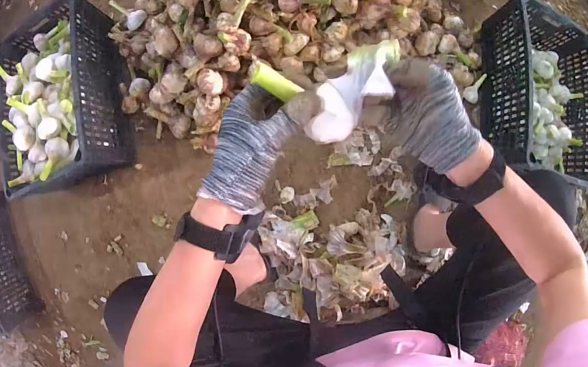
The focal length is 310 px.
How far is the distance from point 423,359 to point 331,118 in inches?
11.09

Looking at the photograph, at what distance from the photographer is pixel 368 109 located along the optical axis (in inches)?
10.45

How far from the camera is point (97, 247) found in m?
0.748

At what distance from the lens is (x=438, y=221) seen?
0.670 meters

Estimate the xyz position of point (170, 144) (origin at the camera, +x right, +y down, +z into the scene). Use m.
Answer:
(-0.312, -0.102, 0.749)

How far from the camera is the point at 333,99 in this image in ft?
0.879

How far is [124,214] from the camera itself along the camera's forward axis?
0.742 meters

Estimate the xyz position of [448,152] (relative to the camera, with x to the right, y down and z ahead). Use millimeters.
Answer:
(139, -30, 257)

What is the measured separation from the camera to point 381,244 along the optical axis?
70.7 centimetres

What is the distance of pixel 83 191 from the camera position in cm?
74.1

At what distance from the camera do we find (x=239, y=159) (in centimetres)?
25.5

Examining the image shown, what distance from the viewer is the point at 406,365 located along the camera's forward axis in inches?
11.32

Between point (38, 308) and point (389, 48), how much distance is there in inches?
51.72

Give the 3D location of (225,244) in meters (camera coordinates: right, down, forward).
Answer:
(-0.063, 0.056, 0.281)

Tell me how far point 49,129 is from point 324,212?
67.3 centimetres
